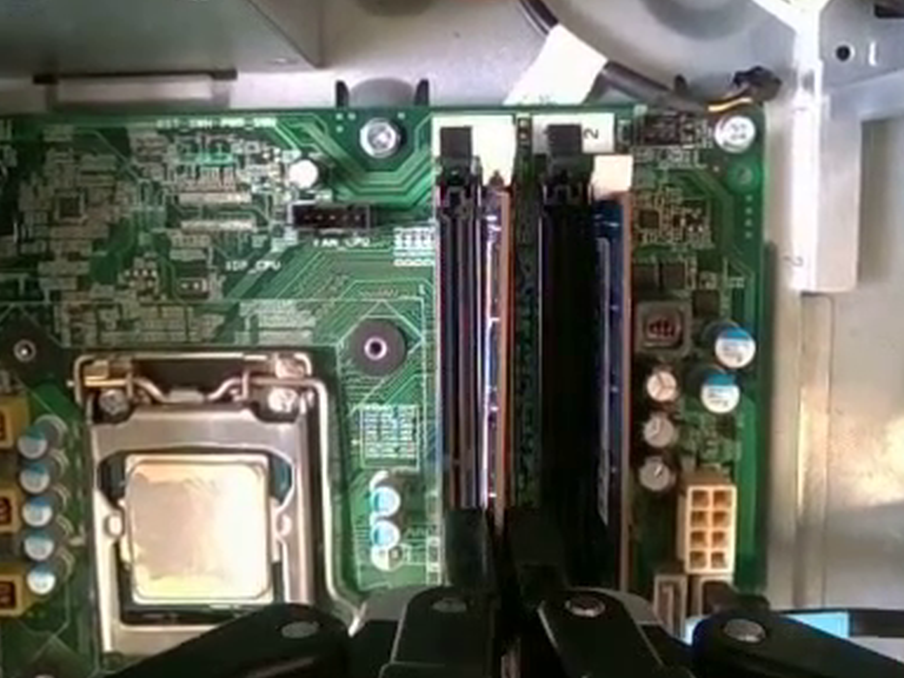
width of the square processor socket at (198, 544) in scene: 3.0 centimeters
